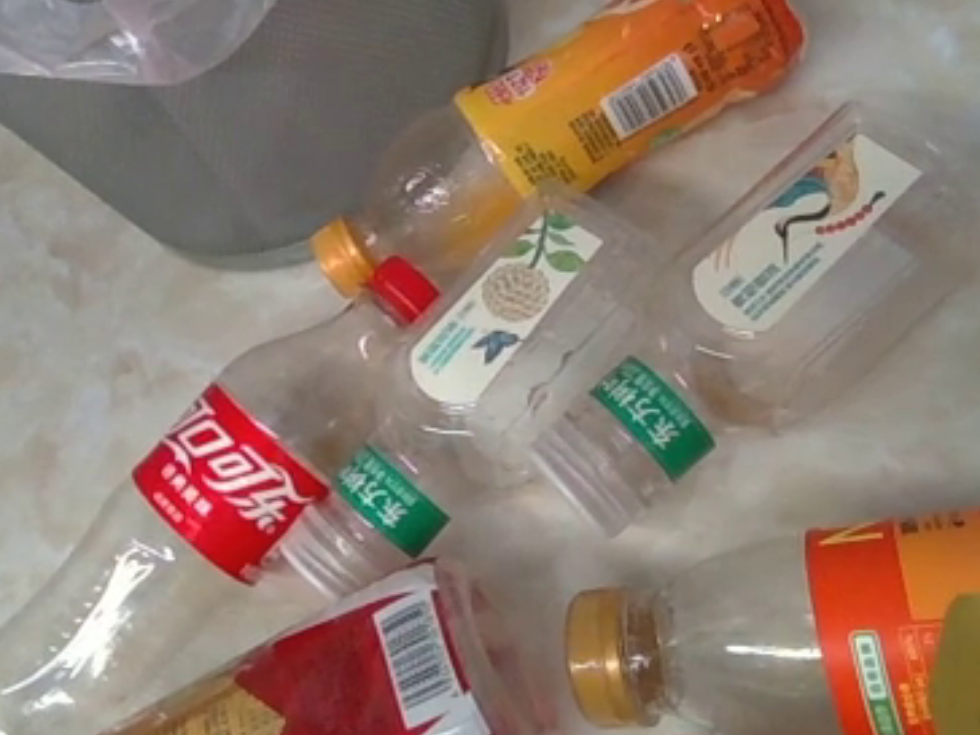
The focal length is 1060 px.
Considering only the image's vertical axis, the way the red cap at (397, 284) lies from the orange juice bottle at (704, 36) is down.
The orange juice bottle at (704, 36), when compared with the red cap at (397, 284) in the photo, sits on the right.
